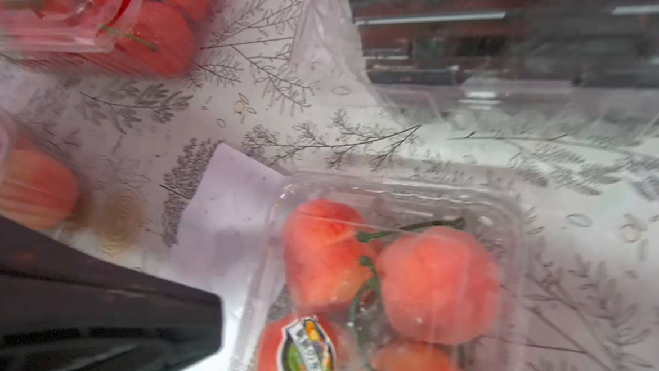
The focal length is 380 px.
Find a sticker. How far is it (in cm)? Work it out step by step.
Location: (306, 360)
Opposite edges: (280, 354), (334, 356)
Size in the image = √((334 - 280)² + (356 - 354)²) = 54 px
Real size ≈ 1.8 cm
Depth = focal length · real size / size in the image = 380 · 1.8 / 54 = 12.7 cm
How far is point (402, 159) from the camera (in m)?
0.18
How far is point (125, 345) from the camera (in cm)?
10.3
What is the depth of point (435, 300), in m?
0.12
